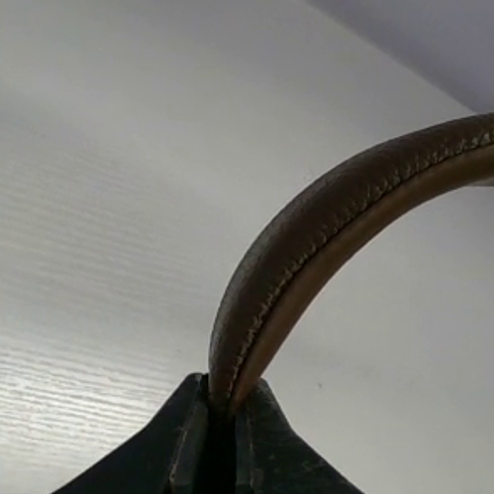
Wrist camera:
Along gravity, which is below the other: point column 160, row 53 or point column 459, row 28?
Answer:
Point column 160, row 53.
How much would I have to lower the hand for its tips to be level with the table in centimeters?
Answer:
18.8 cm.
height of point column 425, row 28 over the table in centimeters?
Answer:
3.4 cm.
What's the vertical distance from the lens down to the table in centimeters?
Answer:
30.7 cm.
